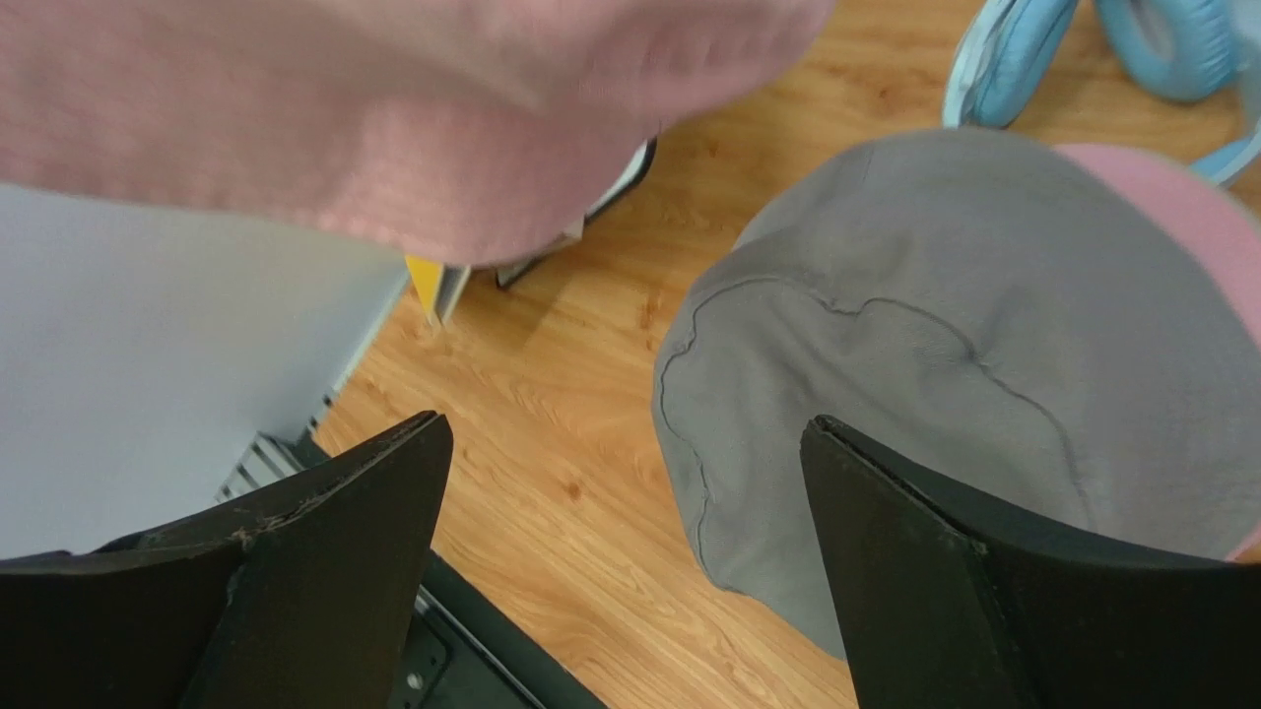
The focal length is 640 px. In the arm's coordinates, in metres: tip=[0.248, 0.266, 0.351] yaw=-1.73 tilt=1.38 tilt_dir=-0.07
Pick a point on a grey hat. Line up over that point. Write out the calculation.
Grey hat: at (952, 298)
Spot straight below the gripper: (742, 513)
Error right in the picture: about 0.080 m
Error up in the picture: about 0.049 m
Picture right, in the arm's axes = (cos(yaw), sin(yaw)) = (cos(-1.73), sin(-1.73)) = (-0.159, -0.987)
Picture up, in the arm's axes = (-sin(yaw), cos(yaw)) = (0.987, -0.159)
Move = error right * picture right + error up * picture up = 0.080 * (-0.159, -0.987) + 0.049 * (0.987, -0.159) = (0.036, -0.087) m
Goal = tip + move = (0.248, 0.266) + (0.036, -0.087) = (0.284, 0.179) m
Distance to move = sqrt(0.036^2 + (-0.087)^2) = 0.094 m
Lined up before moving (within 0.02 m)? 0.094 >= 0.02, so no
